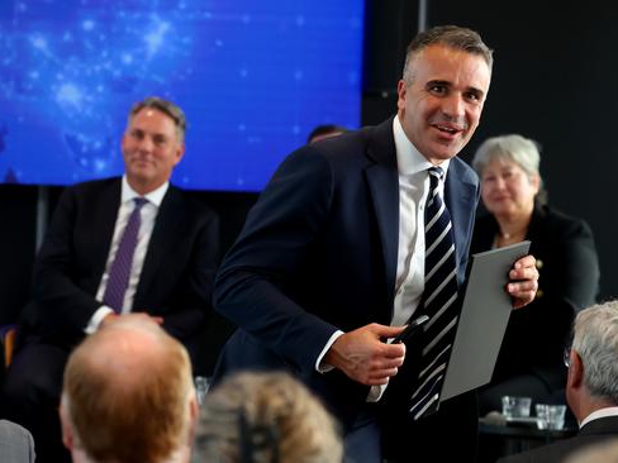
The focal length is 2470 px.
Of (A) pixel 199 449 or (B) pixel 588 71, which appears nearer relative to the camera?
(A) pixel 199 449

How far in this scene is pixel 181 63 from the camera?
35.6ft

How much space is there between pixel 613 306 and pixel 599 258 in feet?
20.0

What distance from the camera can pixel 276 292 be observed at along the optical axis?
18.4 ft

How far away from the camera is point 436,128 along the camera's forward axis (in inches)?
225

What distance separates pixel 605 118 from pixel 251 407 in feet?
29.5

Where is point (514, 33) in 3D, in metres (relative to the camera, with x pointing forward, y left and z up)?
(11.36, -0.95, 0.91)

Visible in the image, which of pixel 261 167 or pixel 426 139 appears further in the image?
pixel 261 167

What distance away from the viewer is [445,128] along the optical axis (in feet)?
18.7

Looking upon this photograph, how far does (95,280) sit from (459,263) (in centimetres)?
384

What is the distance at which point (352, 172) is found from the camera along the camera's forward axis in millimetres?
5685

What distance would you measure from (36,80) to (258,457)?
8.31m

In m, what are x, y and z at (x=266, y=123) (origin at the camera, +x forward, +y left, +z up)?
(10.94, 0.19, 0.48)

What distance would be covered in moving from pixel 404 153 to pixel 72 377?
282 centimetres

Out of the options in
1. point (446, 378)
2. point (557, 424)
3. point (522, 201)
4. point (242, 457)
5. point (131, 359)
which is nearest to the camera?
point (242, 457)

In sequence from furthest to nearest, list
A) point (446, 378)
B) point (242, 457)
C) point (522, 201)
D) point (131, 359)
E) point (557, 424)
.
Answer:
point (522, 201) > point (557, 424) > point (446, 378) > point (131, 359) > point (242, 457)

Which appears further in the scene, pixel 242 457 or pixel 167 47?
pixel 167 47

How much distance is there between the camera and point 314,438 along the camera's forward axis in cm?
254

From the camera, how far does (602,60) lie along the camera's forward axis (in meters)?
11.4

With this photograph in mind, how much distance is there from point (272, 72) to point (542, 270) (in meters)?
1.72

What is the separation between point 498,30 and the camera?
11.3 meters

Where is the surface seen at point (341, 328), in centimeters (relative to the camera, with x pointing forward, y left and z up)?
(581, -8, -23)

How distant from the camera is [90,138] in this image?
420 inches
